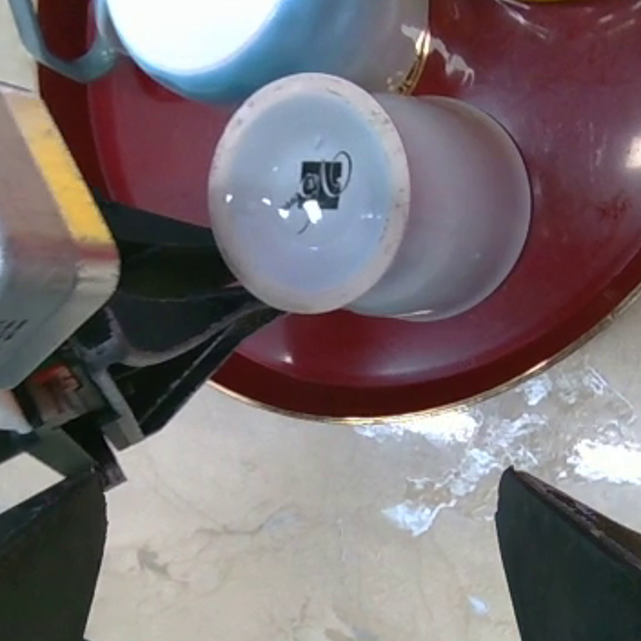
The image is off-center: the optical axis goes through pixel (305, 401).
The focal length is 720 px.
Q: how far away is the mug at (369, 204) from the gripper's fingertips in x, y and z? use cm and camera axes x right, y down, z forward, measuring from the fingertips.
A: (1.9, -7.1, 4.2)
